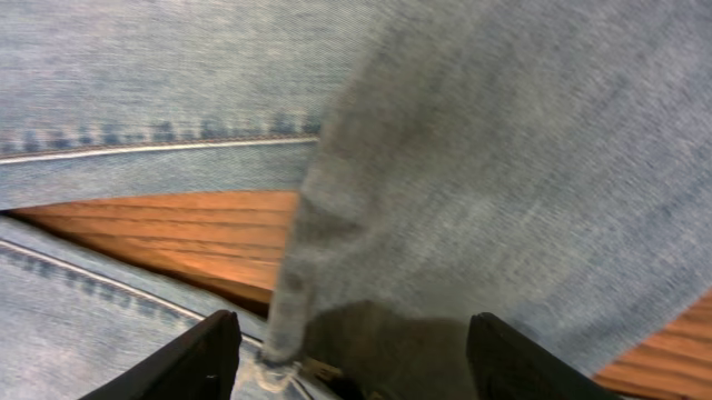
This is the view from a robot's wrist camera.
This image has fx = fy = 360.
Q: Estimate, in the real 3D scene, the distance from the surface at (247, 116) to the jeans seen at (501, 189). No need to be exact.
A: approximately 11 centimeters
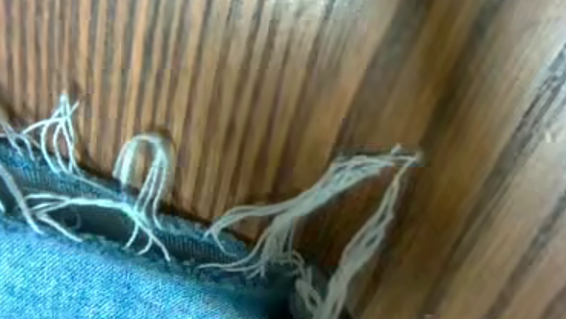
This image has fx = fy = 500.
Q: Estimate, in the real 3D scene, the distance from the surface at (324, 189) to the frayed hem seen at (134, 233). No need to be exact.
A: approximately 4 centimeters
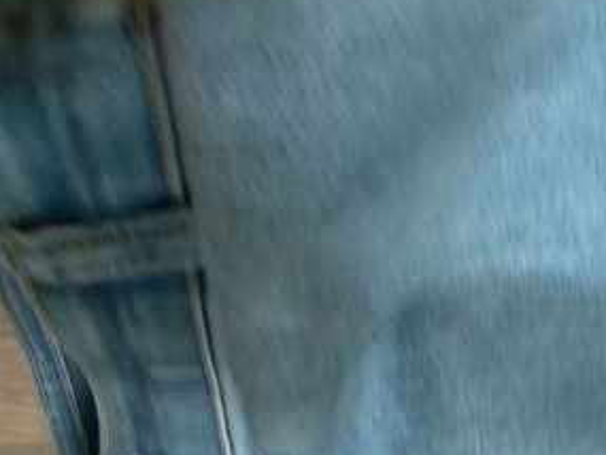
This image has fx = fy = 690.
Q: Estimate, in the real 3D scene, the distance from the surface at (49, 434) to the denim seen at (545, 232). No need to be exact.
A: approximately 16 centimeters
